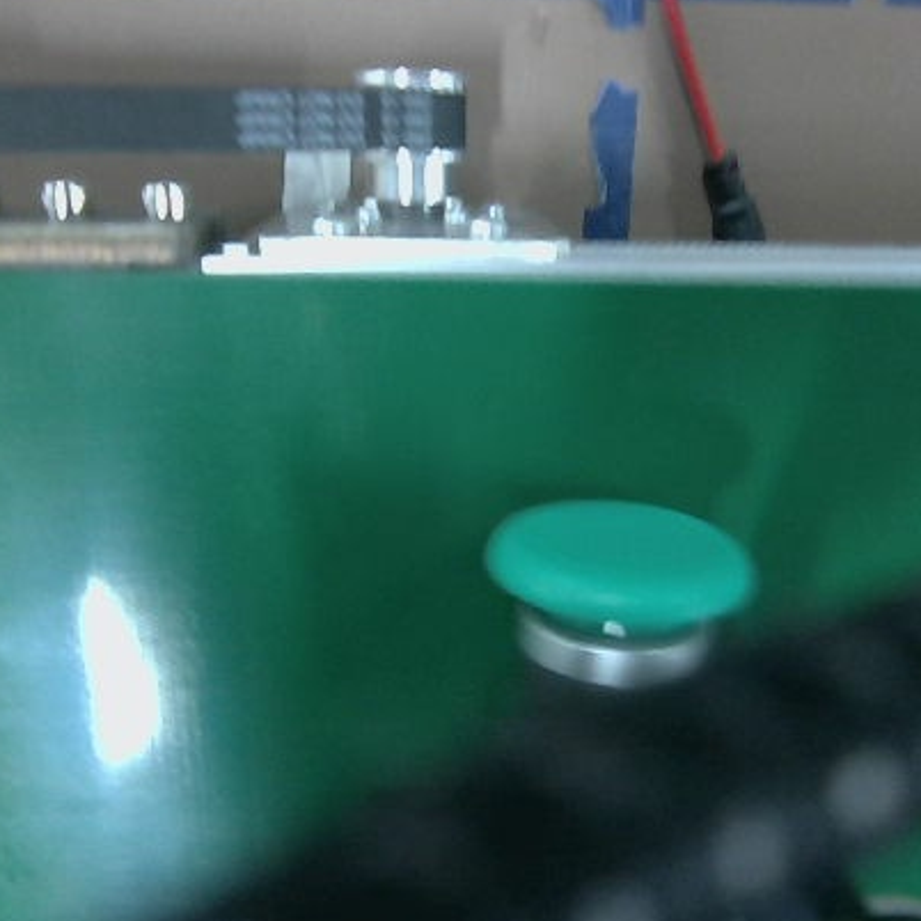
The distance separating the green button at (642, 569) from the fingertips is 4 cm.
